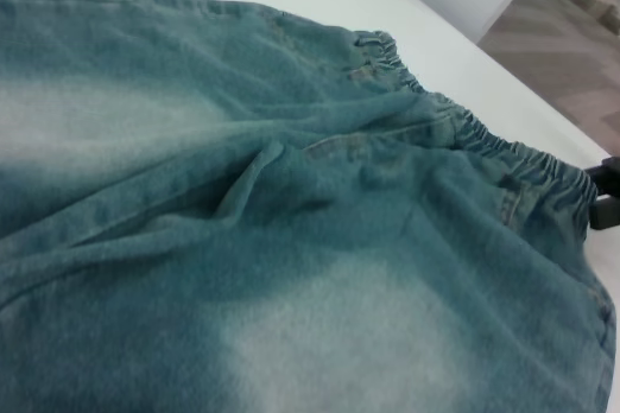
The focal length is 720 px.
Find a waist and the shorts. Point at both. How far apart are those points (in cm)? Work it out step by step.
Waist: pixel (467, 127), depth ~ 54.2 cm
Shorts: pixel (229, 241), depth ~ 31.3 cm
Gap across the image ~ 18.3 cm
Depth gap = 54.2 - 31.3 = 22.9 cm
Distance = sqrt(gap across the image**2 + depth gap**2) = sqrt(18.3**2 + 22.9**2) = 29.3 cm
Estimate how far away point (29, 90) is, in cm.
32.9
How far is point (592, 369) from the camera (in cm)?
39.7
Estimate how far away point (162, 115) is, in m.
0.371
